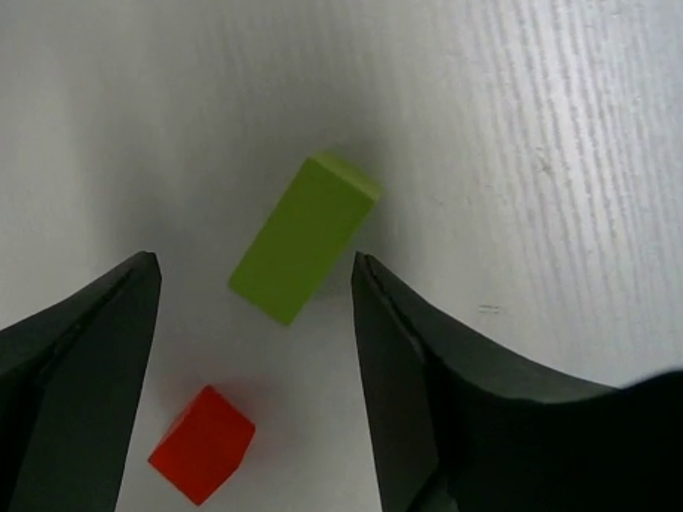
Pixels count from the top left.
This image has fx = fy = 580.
Query: Reading the image from its top edge downward, does the lime-green bottom block seen at column 330, row 196 come after the red cube seen at column 198, row 454?
Result: no
Query: From the camera's view, would pushing the lime-green bottom block seen at column 330, row 196 on its right side make it slide toward the red cube seen at column 198, row 454?
Result: yes
